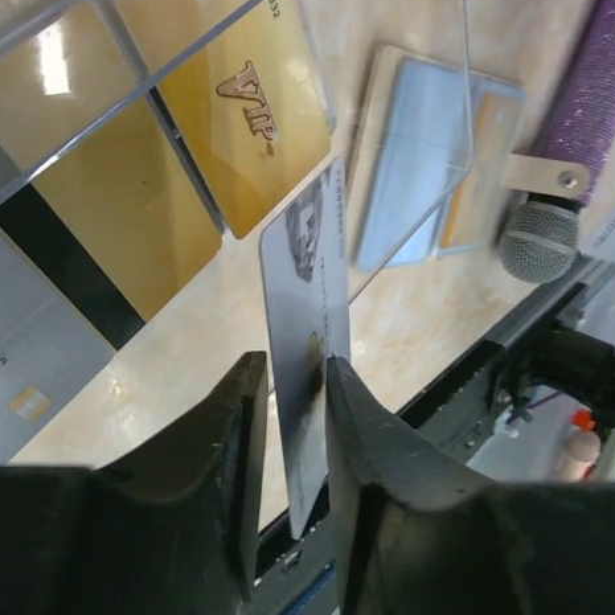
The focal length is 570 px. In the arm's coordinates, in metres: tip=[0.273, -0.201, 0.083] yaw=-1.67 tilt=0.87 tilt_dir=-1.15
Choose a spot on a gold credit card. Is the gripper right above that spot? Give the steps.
Gold credit card: at (242, 93)
Where the gripper would land: (292, 371)
Gap right in the image ≈ 0.034 m, ignoring height (the point only appears left of the landing spot because of the viewpoint)
Gap up in the image ≈ 0.061 m
Image right, in the arm's axes = (cos(yaw), sin(yaw)) = (cos(-1.67), sin(-1.67)) = (-0.099, -0.995)
Image up, in the arm's axes = (-sin(yaw), cos(yaw)) = (0.995, -0.099)
Move = gap right * image right + gap up * image up = 0.034 * (-0.099, -0.995) + 0.061 * (0.995, -0.099) = (0.057, -0.040) m
Target = tip + move = (0.273, -0.201) + (0.057, -0.040) = (0.330, -0.241) m
Distance to move = sqrt(0.057^2 + (-0.040)^2) = 0.070 m
Lined up (within 0.02 m)? 0.070 >= 0.02, so no
